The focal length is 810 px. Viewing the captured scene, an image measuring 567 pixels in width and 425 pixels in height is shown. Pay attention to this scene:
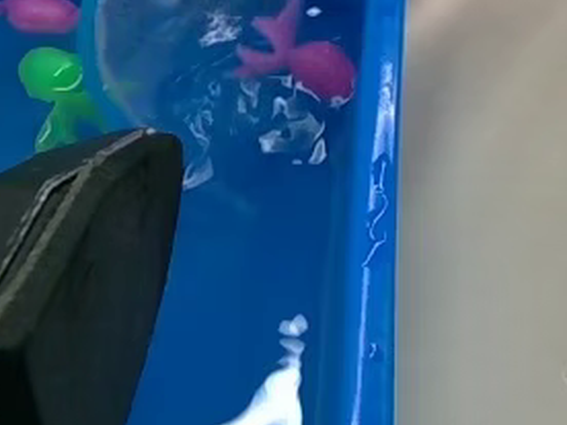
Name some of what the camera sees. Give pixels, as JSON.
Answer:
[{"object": "net", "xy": [192, 15]}]

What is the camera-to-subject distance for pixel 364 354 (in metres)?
0.13

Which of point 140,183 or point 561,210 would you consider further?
point 561,210

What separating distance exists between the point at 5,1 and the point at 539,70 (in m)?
0.18

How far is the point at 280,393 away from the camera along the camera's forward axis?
196 millimetres

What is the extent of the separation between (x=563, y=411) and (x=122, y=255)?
148 mm

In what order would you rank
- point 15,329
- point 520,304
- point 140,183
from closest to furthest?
1. point 15,329
2. point 140,183
3. point 520,304

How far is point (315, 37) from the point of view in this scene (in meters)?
0.26

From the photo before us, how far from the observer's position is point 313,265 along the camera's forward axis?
215 millimetres

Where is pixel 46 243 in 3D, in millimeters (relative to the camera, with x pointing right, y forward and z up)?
(-19, 70, -2)

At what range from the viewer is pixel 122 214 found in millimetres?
84

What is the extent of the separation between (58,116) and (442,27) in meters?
0.13

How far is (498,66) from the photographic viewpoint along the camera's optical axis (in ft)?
0.88

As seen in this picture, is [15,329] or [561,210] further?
[561,210]

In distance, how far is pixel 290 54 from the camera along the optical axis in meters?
0.24

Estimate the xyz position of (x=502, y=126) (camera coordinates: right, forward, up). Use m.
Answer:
(0.070, 0.252, 0.027)

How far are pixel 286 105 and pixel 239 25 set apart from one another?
27mm

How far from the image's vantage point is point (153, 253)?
99 millimetres
